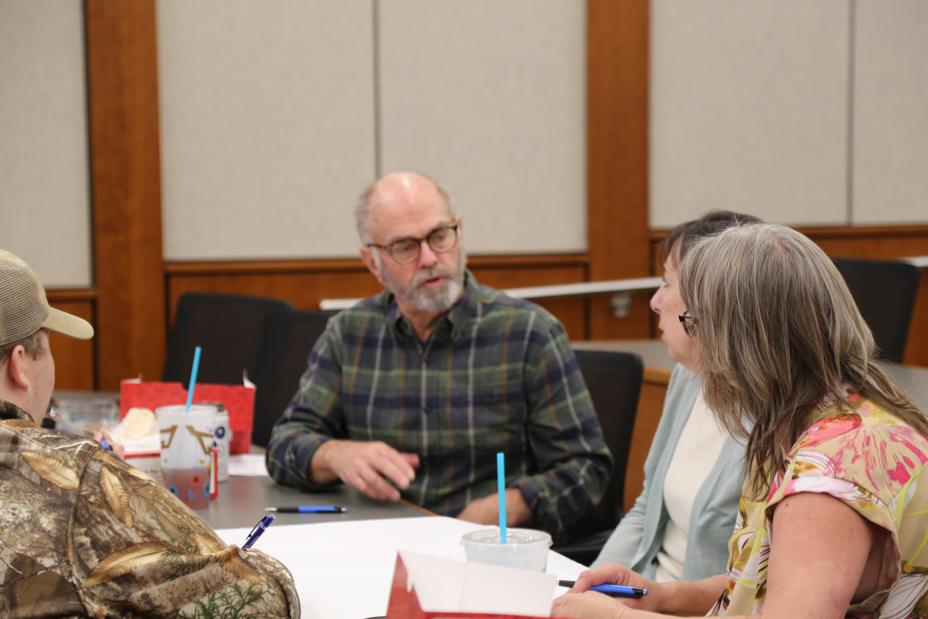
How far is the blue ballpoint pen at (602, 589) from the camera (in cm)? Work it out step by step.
Opposite edges: (557, 583), (647, 594)
Physical span parallel to the image plane ≈ 12.2 cm
Apparent span = √((647 - 557)² + (594 - 583)²) = 91 px
Focal length ≈ 2540 px
Depth = focal length · physical span / apparent span = 2540 · 12.2 / 91 = 340.5 cm
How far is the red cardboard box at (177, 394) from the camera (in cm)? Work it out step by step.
Opposite edges: (120, 411), (253, 420)
Physical span parallel to the image plane ≈ 21.2 cm
Apparent span = √((253 - 120)² + (420 - 411)²) = 133 px
Depth = focal length · physical span / apparent span = 2540 · 21.2 / 133 = 404.9 cm
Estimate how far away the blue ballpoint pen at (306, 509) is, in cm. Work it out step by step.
Opposite edges: (265, 509), (347, 509)
Physical span parallel to the image plane ≈ 12.2 cm
Apparent span = 347 - 265 = 82 px
Depth = focal length · physical span / apparent span = 2540 · 12.2 / 82 = 377.9 cm
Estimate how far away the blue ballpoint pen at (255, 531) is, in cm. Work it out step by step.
Opposite edges: (271, 514), (243, 548)
Physical span parallel to the image plane ≈ 6.1 cm
Apparent span = √((271 - 243)² + (548 - 514)²) = 44 px
Depth = focal length · physical span / apparent span = 2540 · 6.1 / 44 = 352.1 cm
